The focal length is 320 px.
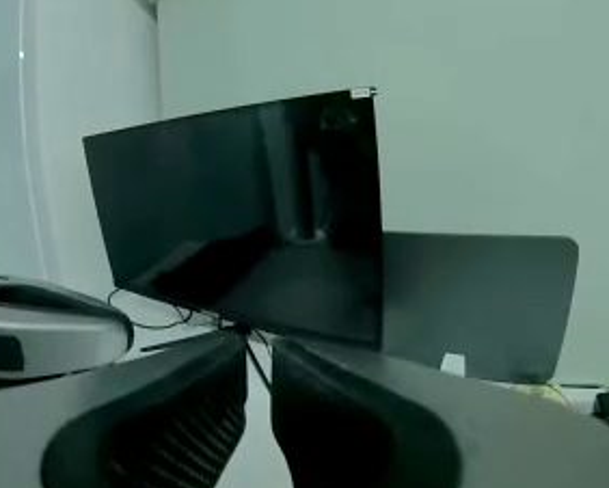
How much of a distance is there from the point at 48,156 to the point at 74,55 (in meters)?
0.324

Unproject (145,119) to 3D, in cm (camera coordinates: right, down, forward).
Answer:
(-53.9, -41.3, 97.5)

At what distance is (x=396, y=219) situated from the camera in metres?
0.738

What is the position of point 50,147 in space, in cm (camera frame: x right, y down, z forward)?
(-71.3, -24.7, 73.0)

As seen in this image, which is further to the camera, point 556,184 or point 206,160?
point 556,184

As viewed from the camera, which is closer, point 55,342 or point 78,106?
point 55,342

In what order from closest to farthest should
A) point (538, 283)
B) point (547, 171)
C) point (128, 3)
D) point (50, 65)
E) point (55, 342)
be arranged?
point (55, 342), point (538, 283), point (547, 171), point (50, 65), point (128, 3)

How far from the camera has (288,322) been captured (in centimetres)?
54.1

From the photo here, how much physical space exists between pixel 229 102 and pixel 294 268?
0.589 m

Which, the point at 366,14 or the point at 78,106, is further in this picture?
the point at 78,106

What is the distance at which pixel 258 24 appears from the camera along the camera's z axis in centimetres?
73.2

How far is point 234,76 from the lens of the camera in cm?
81.3

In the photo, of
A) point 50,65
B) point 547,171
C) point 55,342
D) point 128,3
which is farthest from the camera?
point 128,3

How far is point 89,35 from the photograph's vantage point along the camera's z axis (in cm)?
73.9

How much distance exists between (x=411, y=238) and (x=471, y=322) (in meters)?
0.164

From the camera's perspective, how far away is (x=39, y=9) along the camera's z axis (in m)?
0.591

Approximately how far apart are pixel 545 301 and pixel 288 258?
15.06 inches

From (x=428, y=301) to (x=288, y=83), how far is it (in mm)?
590

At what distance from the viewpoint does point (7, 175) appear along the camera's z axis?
2.142ft

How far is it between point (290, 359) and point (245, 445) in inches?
17.39

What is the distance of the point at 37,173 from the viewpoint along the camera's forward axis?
714mm

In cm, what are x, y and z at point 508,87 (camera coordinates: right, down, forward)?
(41.0, -28.5, 55.3)

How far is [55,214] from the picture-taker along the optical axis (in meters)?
0.777
